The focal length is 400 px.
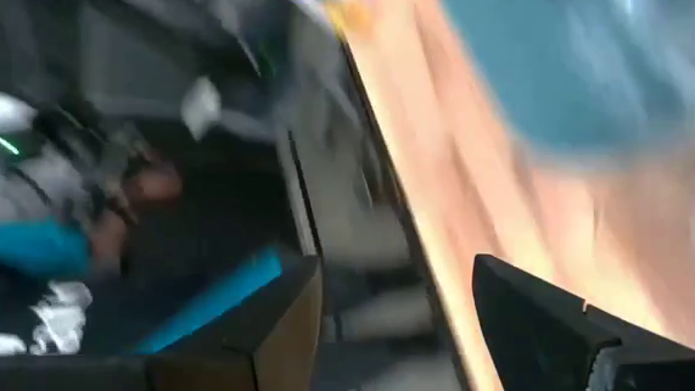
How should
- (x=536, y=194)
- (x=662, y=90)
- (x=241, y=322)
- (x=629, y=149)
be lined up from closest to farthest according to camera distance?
1. (x=241, y=322)
2. (x=629, y=149)
3. (x=662, y=90)
4. (x=536, y=194)

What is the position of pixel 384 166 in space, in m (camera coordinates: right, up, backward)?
(0.048, 0.038, -0.510)

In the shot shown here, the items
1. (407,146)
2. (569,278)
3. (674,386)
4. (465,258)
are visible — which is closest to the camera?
(674,386)

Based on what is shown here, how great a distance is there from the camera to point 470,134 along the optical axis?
40.2cm

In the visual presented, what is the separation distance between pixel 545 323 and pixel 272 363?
0.159 ft

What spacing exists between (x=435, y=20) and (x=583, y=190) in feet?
0.847

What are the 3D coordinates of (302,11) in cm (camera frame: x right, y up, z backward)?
(-8.0, 32.9, -71.7)

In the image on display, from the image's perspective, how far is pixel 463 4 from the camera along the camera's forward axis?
0.920 ft

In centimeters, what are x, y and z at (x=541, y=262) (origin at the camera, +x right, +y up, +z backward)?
(16.8, -5.8, -33.4)

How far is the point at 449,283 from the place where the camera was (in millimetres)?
416

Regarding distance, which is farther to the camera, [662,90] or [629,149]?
[662,90]

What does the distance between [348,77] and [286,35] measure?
0.900ft

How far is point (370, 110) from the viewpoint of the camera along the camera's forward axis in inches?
21.39

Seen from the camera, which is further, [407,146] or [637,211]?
[407,146]

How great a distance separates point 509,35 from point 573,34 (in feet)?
0.212

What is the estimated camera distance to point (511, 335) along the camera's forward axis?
0.081 meters

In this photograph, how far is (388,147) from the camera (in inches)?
19.99

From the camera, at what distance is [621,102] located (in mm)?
283

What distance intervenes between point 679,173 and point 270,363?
30.6 centimetres

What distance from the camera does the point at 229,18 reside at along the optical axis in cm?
78.8

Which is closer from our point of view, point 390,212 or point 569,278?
point 569,278

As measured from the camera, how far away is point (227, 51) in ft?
2.727

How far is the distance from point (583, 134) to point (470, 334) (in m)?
0.252
